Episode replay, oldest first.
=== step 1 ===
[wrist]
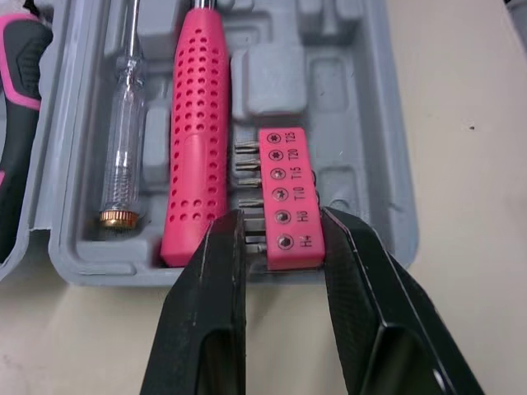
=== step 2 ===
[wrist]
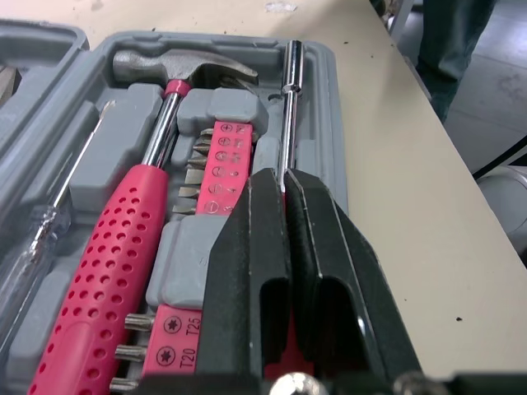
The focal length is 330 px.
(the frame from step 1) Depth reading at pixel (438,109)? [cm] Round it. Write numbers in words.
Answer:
Fourteen centimetres.
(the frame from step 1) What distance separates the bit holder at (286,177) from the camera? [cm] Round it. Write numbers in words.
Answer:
Ten centimetres.
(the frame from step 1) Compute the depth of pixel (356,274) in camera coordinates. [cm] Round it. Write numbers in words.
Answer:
Six centimetres.
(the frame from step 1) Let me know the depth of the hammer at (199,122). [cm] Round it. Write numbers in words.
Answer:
Eleven centimetres.
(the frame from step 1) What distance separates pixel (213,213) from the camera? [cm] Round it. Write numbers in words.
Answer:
Eleven centimetres.
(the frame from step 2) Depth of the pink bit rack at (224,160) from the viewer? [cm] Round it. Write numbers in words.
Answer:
Thirteen centimetres.
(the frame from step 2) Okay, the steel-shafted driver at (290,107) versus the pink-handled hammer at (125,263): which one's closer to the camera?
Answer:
The pink-handled hammer.
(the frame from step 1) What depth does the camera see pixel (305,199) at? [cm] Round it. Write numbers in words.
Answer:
Ten centimetres.
